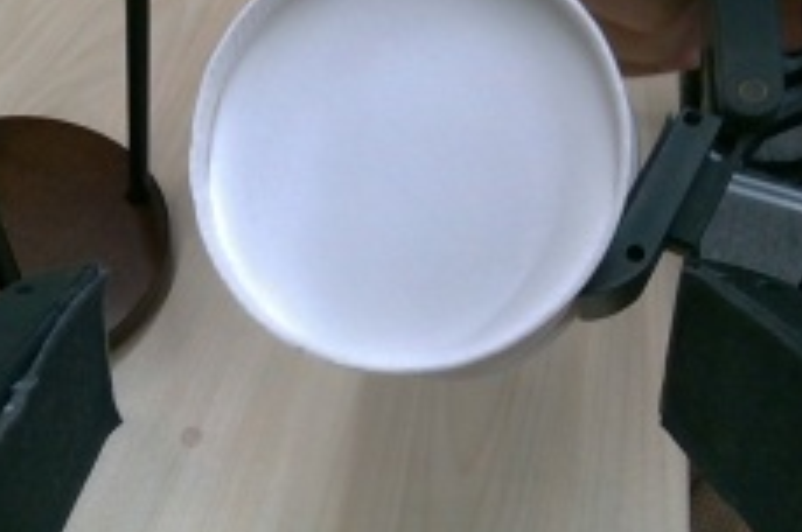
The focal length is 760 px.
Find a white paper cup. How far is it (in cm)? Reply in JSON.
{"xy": [415, 124], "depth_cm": 14.9}
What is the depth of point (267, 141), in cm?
15.8
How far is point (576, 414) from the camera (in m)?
0.246
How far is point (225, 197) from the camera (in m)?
0.159
